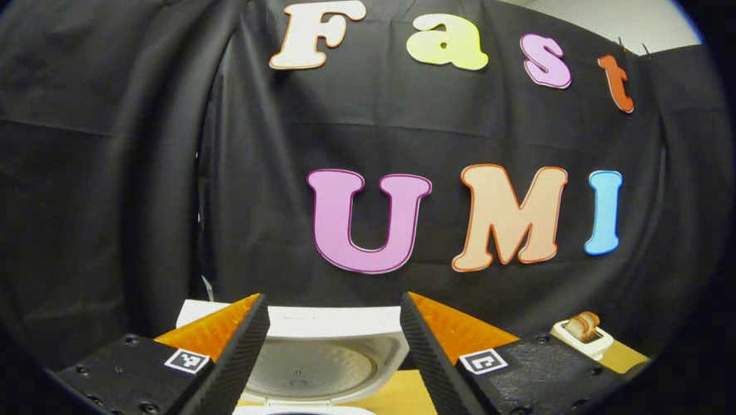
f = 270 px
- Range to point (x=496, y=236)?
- about 0.640 meters
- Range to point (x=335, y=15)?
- about 0.618 meters
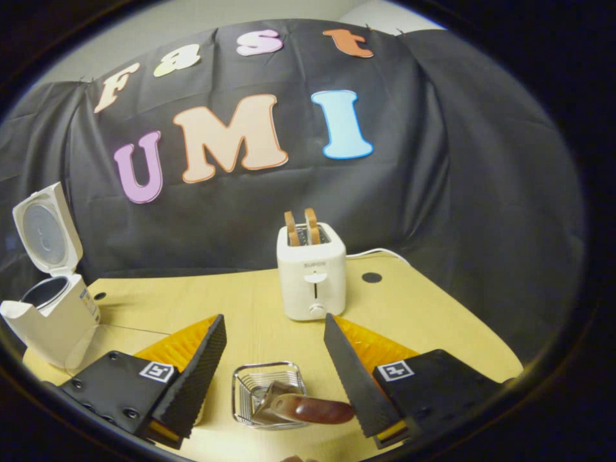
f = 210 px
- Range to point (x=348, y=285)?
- about 0.523 meters
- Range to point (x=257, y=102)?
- about 0.610 meters
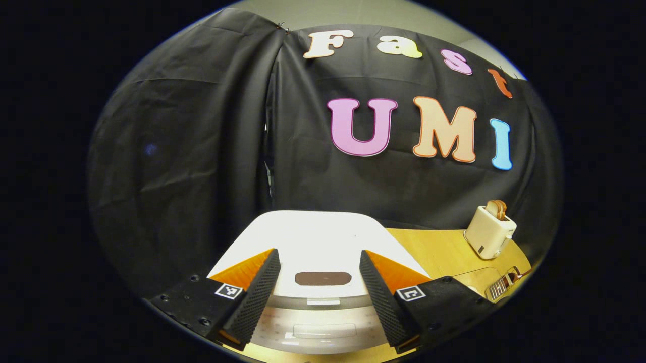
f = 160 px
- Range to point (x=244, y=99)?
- about 0.522 meters
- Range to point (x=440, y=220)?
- about 0.617 meters
